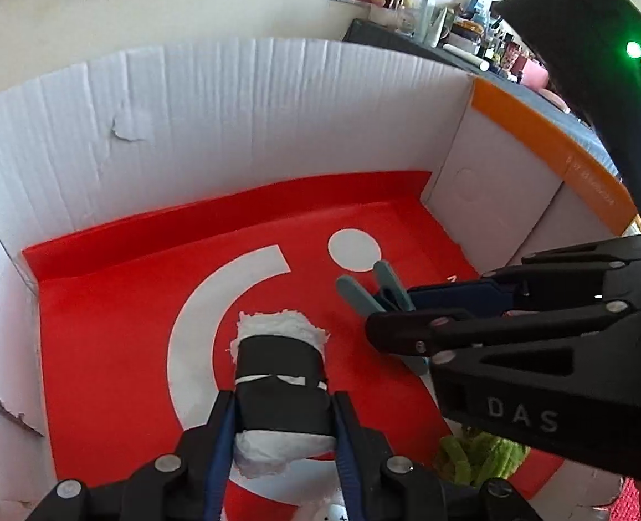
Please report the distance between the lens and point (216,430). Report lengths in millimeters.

83

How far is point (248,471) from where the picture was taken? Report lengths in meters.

0.094

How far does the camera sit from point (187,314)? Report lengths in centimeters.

14.9

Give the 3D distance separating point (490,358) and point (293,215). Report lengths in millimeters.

149

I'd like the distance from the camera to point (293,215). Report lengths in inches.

8.0

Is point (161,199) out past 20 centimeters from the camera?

No.

